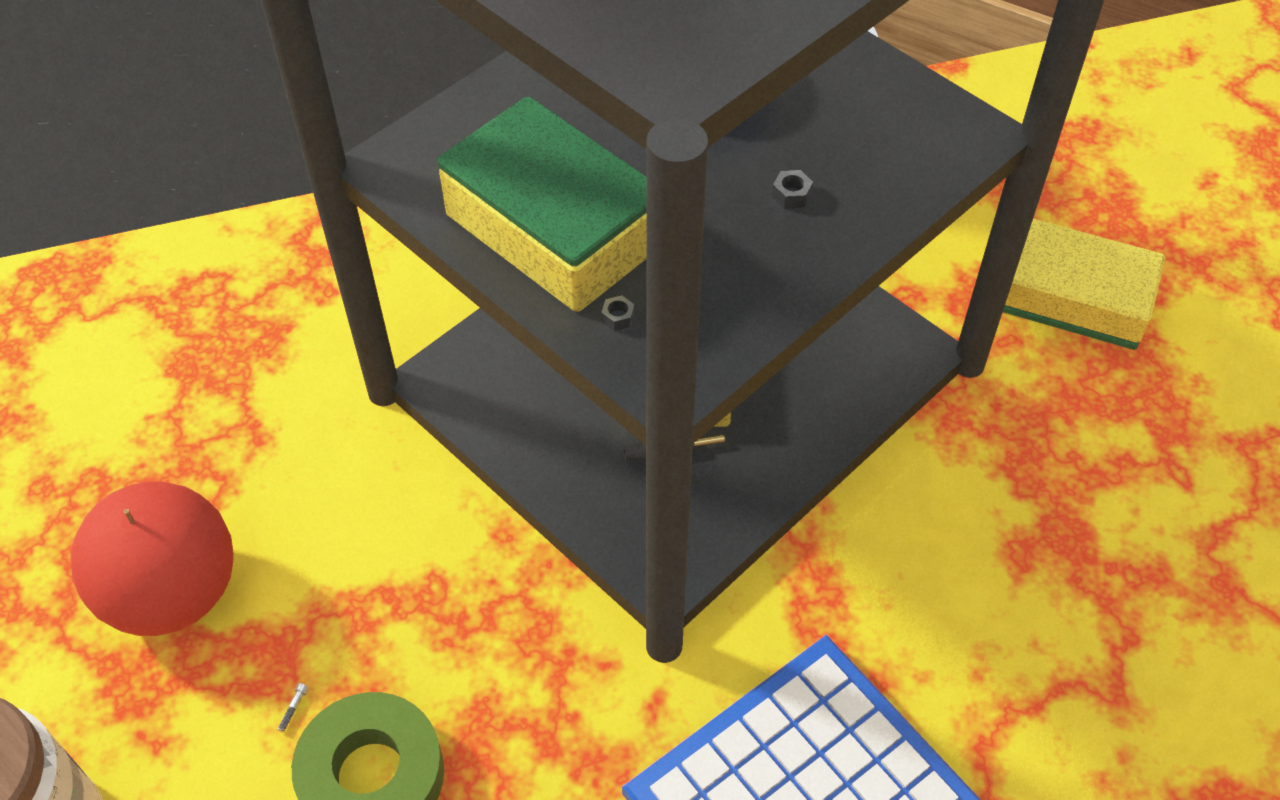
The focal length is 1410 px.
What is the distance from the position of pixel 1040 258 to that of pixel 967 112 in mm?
177

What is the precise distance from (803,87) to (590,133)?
0.359 ft

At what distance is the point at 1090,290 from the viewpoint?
0.823 m

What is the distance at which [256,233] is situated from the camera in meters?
0.891

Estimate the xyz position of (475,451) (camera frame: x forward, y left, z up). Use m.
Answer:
(0.778, 0.091, -0.028)

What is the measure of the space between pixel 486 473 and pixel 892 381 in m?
0.236

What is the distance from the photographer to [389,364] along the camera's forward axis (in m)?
0.788

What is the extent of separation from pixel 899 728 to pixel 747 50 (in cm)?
36.4

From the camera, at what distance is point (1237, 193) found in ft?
2.981

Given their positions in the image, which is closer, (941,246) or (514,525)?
(514,525)

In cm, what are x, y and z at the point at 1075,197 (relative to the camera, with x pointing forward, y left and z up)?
(90.7, -28.0, 13.0)

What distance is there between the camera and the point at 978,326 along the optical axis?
2.579ft

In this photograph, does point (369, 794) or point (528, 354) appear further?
point (528, 354)

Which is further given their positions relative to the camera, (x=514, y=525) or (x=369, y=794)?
(x=514, y=525)

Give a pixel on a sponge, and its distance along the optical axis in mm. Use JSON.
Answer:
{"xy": [1085, 284], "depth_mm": 825}

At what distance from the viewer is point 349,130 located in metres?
1.879

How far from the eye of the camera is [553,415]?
31.19 inches

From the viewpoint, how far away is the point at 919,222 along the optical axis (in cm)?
64.6
